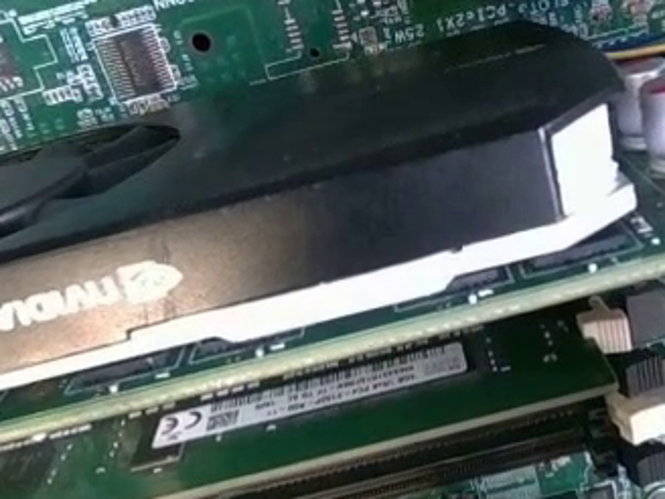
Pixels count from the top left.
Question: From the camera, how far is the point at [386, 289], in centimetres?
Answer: 6 centimetres.

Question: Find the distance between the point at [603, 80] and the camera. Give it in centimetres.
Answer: Depth: 7 centimetres.

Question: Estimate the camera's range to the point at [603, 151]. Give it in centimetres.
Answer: 6 centimetres.

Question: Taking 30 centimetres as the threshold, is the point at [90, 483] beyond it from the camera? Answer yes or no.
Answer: No

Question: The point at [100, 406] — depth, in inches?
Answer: The depth is 3 inches.

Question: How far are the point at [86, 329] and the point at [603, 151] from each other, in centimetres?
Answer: Somewhere around 4 centimetres.

